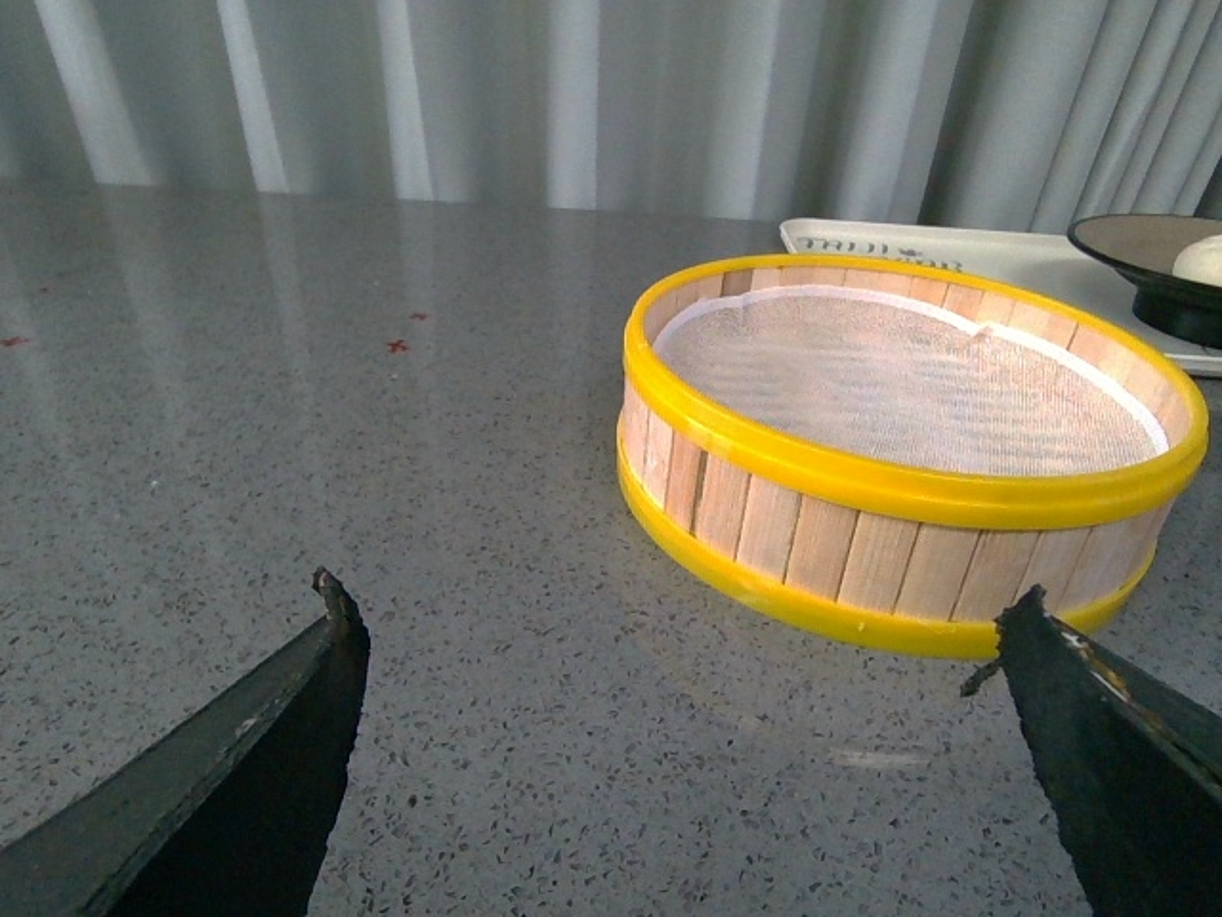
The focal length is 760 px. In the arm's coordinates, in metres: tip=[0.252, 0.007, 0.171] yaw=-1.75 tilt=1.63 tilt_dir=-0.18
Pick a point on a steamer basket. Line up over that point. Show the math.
Steamer basket: at (860, 549)
Where the gripper would land: below the picture
Offset right in the picture ~ 0.072 m
Offset up in the picture ~ 0.120 m
Picture right, in the arm's axes = (cos(yaw), sin(yaw)) = (cos(-1.75), sin(-1.75)) = (-0.178, -0.984)
Picture up, in the arm's axes = (-sin(yaw), cos(yaw)) = (0.984, -0.178)
Move = offset right * picture right + offset up * picture up = 0.072 * (-0.178, -0.984) + 0.120 * (0.984, -0.178) = (0.105, -0.092) m
New position = tip + move = (0.252, 0.007) + (0.105, -0.092) = (0.357, -0.085) m
Distance to move = sqrt(0.105**2 + (-0.092)**2) = 0.140 m
Lined up before the move (within 0.02 m)? 0.140 >= 0.02, so no
